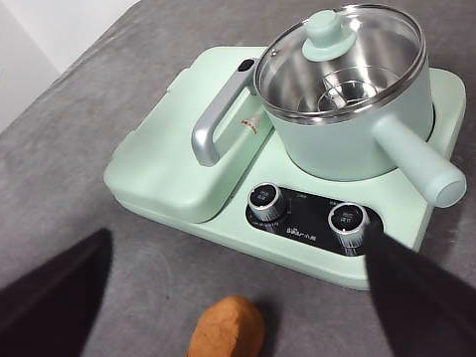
Q1. Say whether the lid seen at column 342, row 63 is more than 0.04 m off the line the gripper points along.
A1. yep

Q2. Sideways direction to move the gripper away from the mint-green knob seen at column 331, row 38?
A2. left

